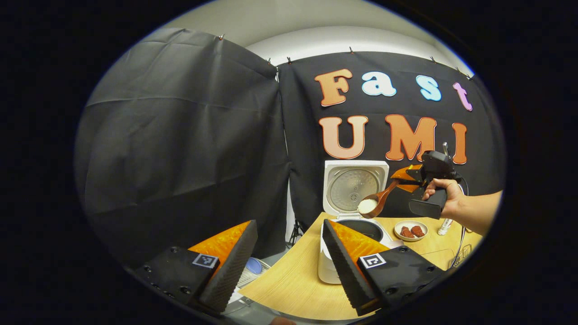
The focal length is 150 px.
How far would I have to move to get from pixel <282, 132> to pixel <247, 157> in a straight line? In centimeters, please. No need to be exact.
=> Around 42 cm
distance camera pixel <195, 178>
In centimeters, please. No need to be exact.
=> Around 48 cm
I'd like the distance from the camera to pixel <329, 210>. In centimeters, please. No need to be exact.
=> Around 54 cm
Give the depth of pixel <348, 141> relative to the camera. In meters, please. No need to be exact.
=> Around 0.86 m
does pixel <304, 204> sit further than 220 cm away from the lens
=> Nope
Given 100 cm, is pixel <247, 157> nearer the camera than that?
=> Yep
